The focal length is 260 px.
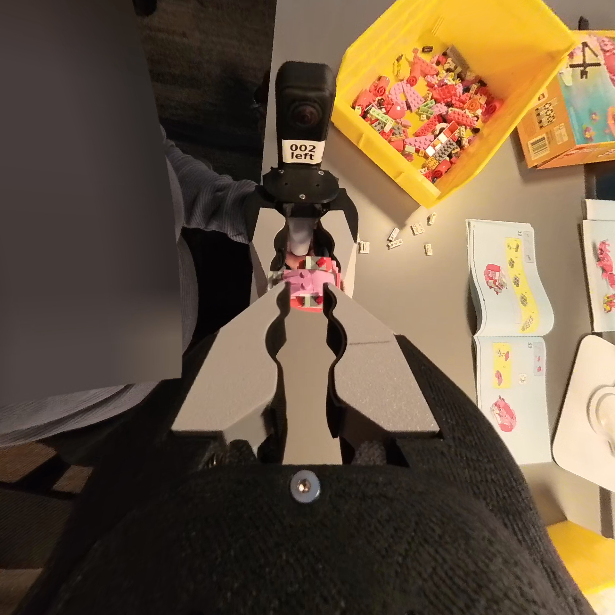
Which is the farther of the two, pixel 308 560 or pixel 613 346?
pixel 613 346

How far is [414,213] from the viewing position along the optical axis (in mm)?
409

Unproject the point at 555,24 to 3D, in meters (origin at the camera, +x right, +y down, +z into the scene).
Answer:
(0.345, -0.393, 0.358)

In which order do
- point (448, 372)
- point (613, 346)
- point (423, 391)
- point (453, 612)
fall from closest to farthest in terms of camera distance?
point (453, 612)
point (423, 391)
point (448, 372)
point (613, 346)

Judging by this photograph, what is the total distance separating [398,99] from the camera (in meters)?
0.414

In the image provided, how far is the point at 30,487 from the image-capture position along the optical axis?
1.149 feet

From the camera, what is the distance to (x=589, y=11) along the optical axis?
1.677ft

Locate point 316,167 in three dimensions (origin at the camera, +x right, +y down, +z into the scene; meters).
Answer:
(0.009, -0.142, 0.262)

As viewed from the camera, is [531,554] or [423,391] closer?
[531,554]

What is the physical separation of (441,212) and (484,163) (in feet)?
0.349

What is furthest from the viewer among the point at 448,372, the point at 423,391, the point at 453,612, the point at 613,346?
the point at 613,346

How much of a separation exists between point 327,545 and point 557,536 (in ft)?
1.854

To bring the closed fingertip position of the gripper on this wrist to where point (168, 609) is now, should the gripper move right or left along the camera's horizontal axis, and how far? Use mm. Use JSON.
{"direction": "left", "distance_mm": 20}

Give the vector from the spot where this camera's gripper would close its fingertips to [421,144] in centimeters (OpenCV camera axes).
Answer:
(18.4, -24.9, 26.1)

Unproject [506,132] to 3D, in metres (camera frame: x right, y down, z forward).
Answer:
(0.249, -0.219, 0.323)

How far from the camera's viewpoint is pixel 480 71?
0.442m

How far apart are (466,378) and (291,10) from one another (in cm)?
63.7

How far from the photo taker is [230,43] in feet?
3.650

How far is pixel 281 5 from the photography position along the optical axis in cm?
40.4

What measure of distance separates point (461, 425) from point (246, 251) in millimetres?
432

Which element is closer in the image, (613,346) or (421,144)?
(421,144)

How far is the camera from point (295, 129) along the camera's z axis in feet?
0.715

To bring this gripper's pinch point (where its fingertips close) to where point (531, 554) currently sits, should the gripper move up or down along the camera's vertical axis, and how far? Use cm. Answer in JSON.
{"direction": "down", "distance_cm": 5.6}

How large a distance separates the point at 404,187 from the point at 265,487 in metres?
0.435

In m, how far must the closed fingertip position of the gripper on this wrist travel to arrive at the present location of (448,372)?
0.341

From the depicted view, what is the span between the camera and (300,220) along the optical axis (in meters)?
0.255

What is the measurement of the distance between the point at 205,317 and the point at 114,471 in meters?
0.392
